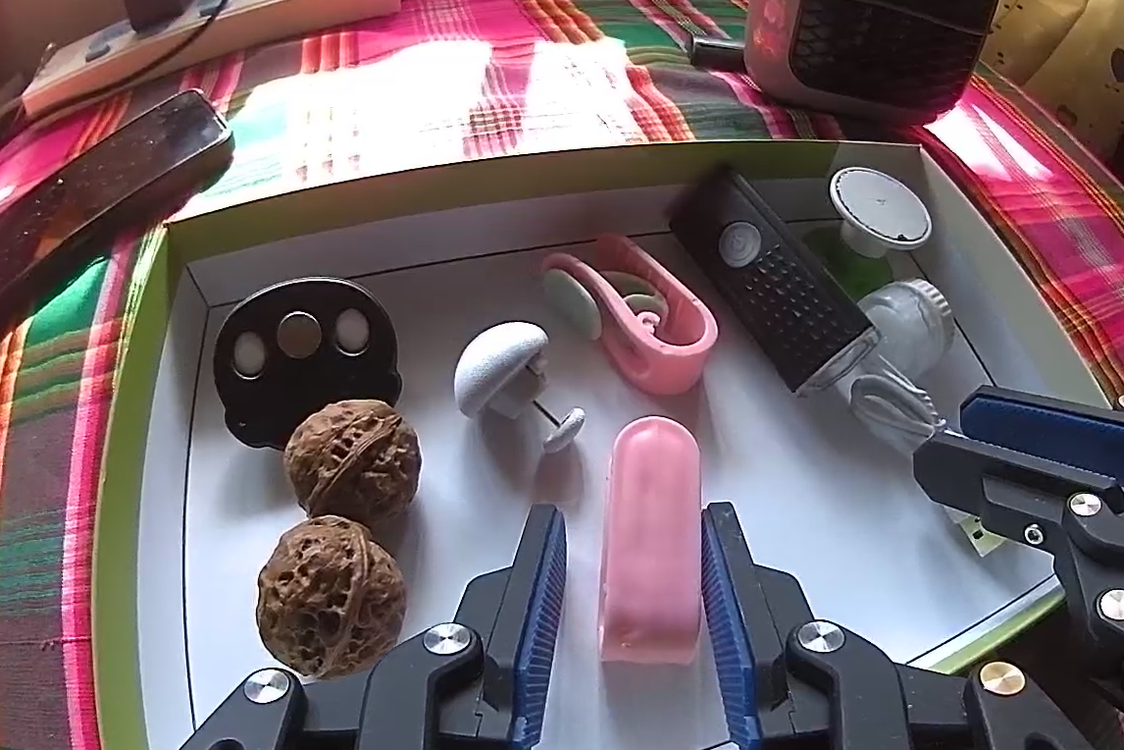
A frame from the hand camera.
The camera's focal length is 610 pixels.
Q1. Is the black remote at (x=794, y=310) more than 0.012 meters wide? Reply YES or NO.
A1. YES

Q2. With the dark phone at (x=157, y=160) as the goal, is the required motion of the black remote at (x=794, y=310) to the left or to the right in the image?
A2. left

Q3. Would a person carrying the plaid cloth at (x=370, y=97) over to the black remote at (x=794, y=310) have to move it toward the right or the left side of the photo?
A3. right

